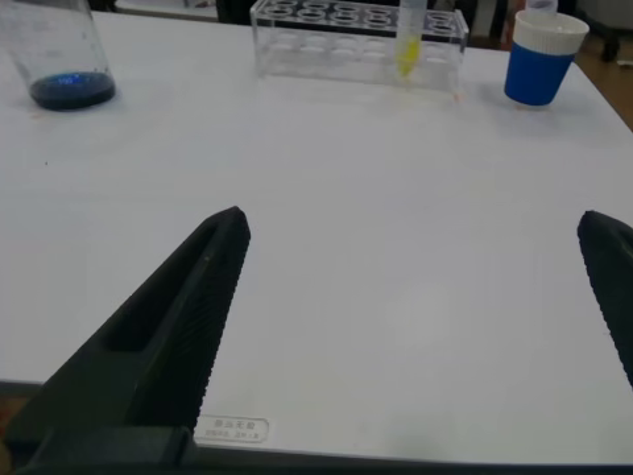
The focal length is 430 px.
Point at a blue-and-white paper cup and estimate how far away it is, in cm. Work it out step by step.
Position in the image: (550, 34)
Edges: (511, 54), (569, 63)
Apparent size = sqrt((569 - 511)^2 + (63 - 54)^2) = 59 px
True size: about 6.2 cm
Distance = focal length * true size / apparent size = 430 * 6.2 / 59 = 45.2 cm
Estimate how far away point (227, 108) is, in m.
0.44
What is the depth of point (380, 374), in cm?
23.8
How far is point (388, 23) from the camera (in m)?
0.53
